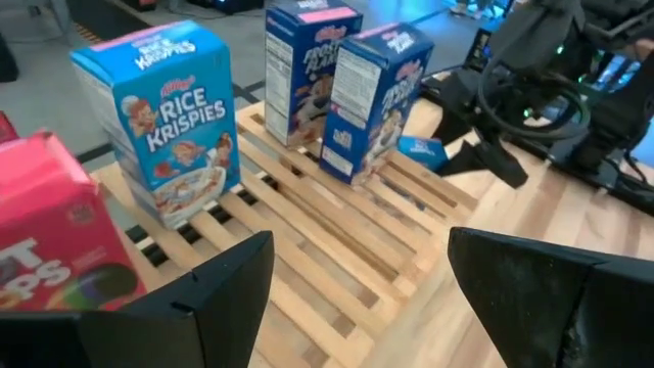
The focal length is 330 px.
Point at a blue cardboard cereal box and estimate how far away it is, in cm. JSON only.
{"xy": [384, 54], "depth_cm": 21.8}
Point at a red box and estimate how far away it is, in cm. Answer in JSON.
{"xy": [66, 270], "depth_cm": 11.9}
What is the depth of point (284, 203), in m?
0.280
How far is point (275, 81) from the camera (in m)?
0.287
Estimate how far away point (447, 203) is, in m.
0.323
